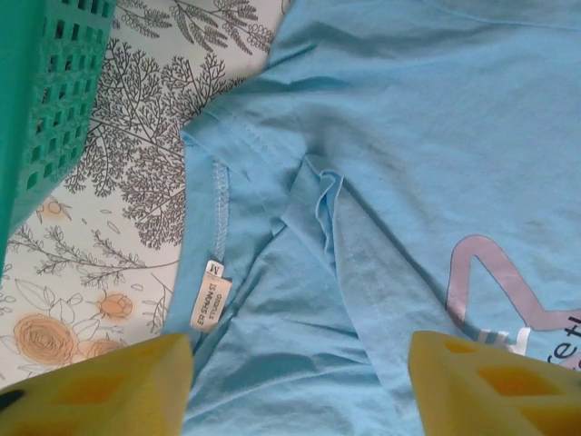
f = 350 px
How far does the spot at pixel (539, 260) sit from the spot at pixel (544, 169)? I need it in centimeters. About 5.4 cm
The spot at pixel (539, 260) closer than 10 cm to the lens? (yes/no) No
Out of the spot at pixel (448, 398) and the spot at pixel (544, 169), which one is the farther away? The spot at pixel (544, 169)
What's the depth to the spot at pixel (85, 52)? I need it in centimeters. About 13.0 cm
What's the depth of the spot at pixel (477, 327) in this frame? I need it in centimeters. About 21.7 cm
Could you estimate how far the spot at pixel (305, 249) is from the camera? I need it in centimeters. About 20.0 cm
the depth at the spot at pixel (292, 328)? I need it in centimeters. About 21.9 cm
